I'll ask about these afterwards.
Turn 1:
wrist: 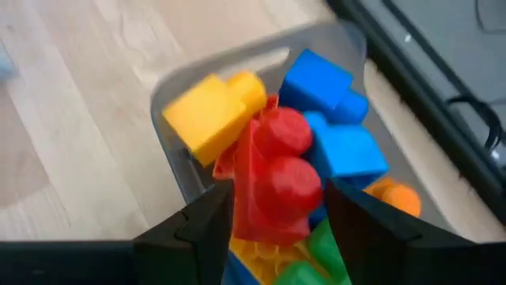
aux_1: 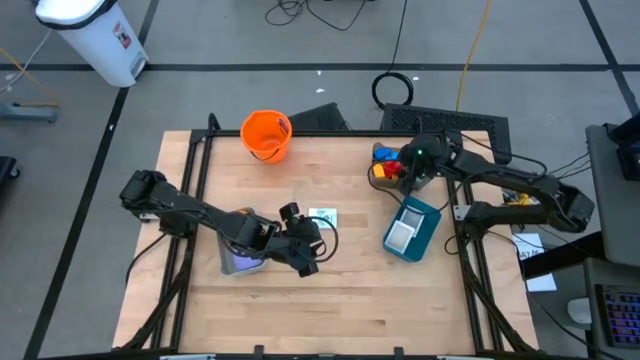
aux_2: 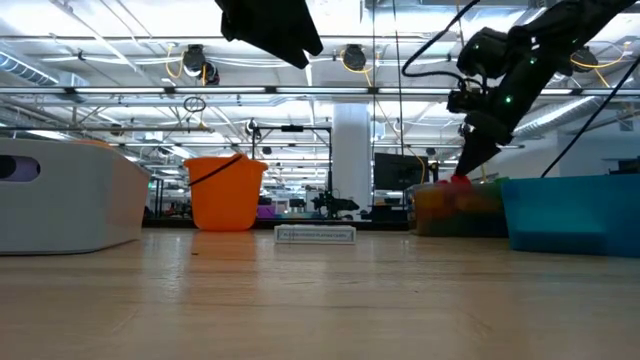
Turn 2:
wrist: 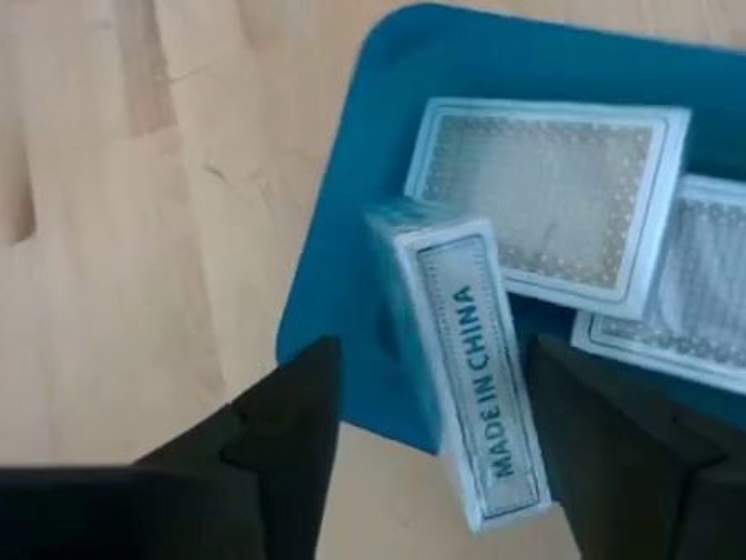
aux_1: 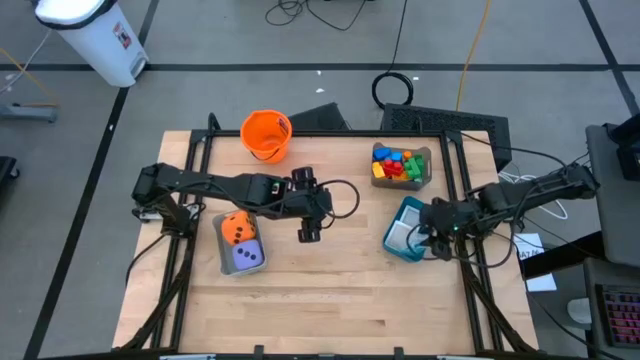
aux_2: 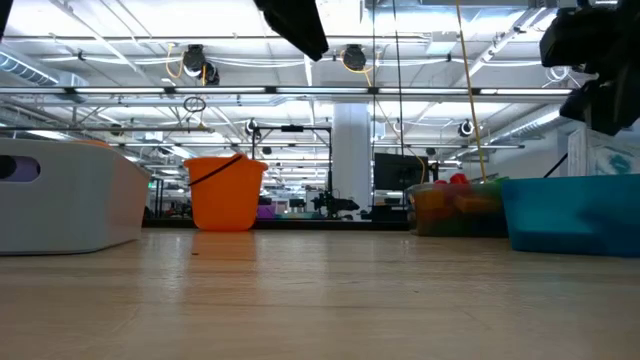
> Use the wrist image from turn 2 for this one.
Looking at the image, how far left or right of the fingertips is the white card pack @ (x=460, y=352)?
That's 0.5 centimeters to the right.
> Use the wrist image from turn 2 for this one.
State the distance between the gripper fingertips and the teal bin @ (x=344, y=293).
6.8 centimeters away.
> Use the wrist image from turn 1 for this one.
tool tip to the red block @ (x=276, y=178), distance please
0.4 centimeters in a straight line.
